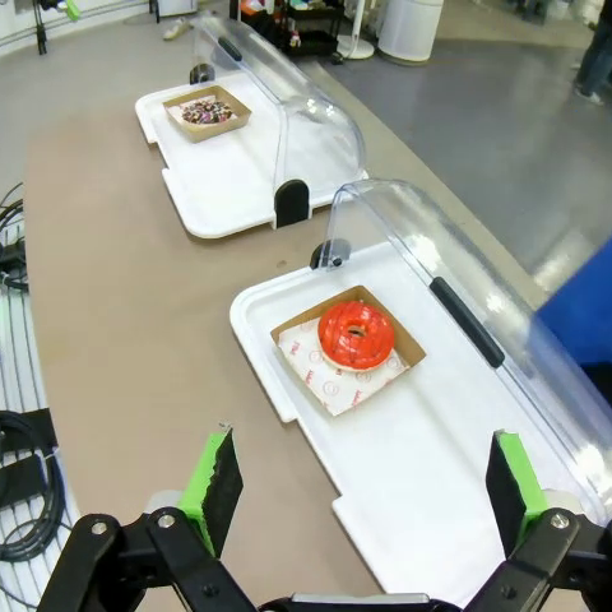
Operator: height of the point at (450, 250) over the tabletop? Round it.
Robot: 17 centimeters
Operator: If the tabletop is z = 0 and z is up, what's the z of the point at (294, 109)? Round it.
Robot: 17 centimeters
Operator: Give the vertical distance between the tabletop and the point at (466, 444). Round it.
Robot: 0 centimeters
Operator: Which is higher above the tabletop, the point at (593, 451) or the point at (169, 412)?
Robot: The point at (593, 451)
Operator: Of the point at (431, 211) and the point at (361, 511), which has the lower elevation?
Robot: The point at (361, 511)
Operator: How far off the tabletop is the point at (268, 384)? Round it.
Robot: 2 centimeters
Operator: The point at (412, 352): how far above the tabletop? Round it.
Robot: 2 centimeters
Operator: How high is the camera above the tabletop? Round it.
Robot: 49 centimeters
